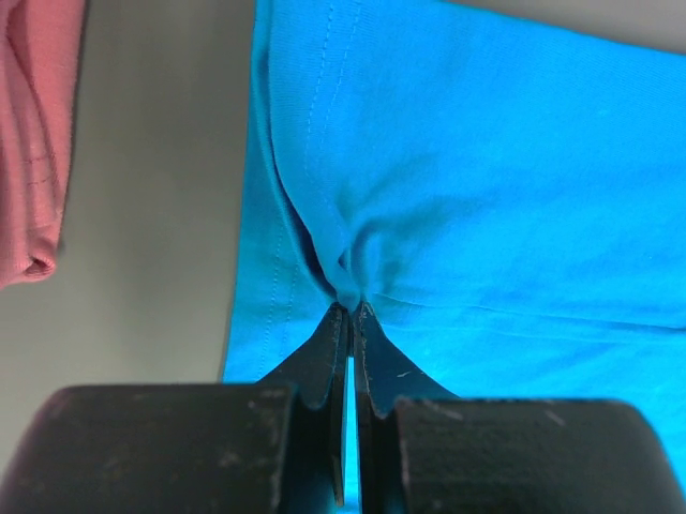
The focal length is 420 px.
Which one is less deep in the scene, the spot at pixel 300,212 or the spot at pixel 386,316?
the spot at pixel 300,212
Which one is less deep in the scene, the spot at pixel 602,87 or the spot at pixel 206,32?
the spot at pixel 206,32
Which one is less deep in the scene, the spot at pixel 308,287 or the spot at pixel 205,53?
the spot at pixel 205,53
How far does the spot at pixel 441,179 lie from the point of view of this shot? No need to be exact.
144 millimetres
